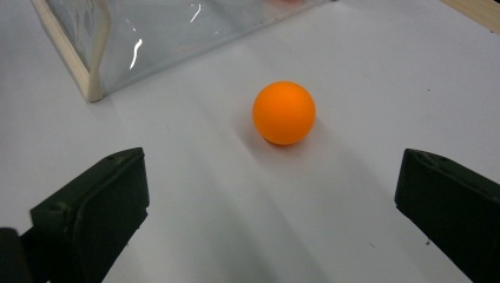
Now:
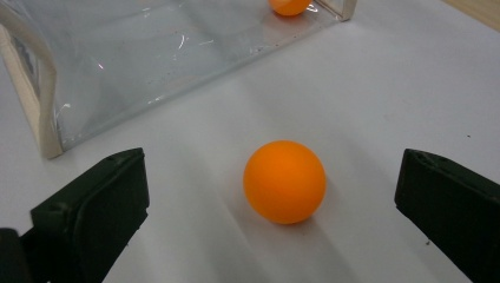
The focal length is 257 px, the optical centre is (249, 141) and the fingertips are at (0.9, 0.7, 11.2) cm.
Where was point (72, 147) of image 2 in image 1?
[110, 94]
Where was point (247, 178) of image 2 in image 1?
[255, 107]
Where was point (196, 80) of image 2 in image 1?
[209, 44]
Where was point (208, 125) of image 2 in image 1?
[220, 79]
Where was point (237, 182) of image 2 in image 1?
[246, 114]
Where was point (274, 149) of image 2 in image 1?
[277, 87]
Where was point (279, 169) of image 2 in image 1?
[281, 98]
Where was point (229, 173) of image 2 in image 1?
[238, 110]
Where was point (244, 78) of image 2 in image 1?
[249, 44]
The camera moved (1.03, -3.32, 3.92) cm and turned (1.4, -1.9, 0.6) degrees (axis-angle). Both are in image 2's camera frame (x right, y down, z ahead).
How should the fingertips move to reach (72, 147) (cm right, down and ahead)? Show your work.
Match in image 1: (110, 94)
Lens distortion: small
Corrected for the turn = (110, 94) rotated by (-1.4, 1.9, -0.6) degrees = (121, 103)
Parallax in x = 121 − 72 = 49 px
Pixels from centre = 121 − 249 = -128 px
Depth = (focal length × move right − pixels from centre × move ahead) ÷ parallax = (257 × 1.03 − (-128) × 3.92) ÷ 49 = (264.71 − (-501.76)) ÷ 49 = 766.47 ÷ 49 = 15.6 cm
Right of the camera = (x − centre x) × depth ÷ focal length = (72 − 249) × 15.6 ÷ 257 = -10.7 cm
Down from the camera = (y − centre y) × depth ÷ focal length = (147 − 141) × 15.6 ÷ 257 = 0.4 cm
Offset = (right, down, depth) − fingertips = (-10.7, 0.4, 15.6) − (0.9, 0.7, 11.2) = (-11.6, -0.3, 4.4) cm
Is that point where the fingertips would close? no
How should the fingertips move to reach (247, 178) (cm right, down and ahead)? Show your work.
Match in image 1: (255, 107)
Lens distortion: small
Corrected for the turn = (255, 107) rotated by (-1.4, 1.9, -0.6) degrees = (263, 113)
Parallax in y = 113 − 178 = -65 px
Pixels from centre = 113 − 141 = -28 px
Depth = (focal length × move down − pixels from centre × move ahead) ÷ parallax = (257 × (-3.32) − (-28) × 3.92) ÷ (-65) = (-853.24 − (-109.76)) ÷ (-65) = -743.48 ÷ (-65) = 11.4 cm
Right of the camera = (x − centre x) × depth ÷ focal length = (247 − 249) × 11.4 ÷ 257 = -0.1 cm
Down from the camera = (y − centre y) × depth ÷ focal length = (178 − 141) × 11.4 ÷ 257 = 1.6 cm
Offset = (right, down, depth) − fingertips = (-0.1, 1.6, 11.4) − (0.9, 0.7, 11.2) = (-1.0, 0.9, 0.2) cm
Is that point where the fingertips would close? maybe
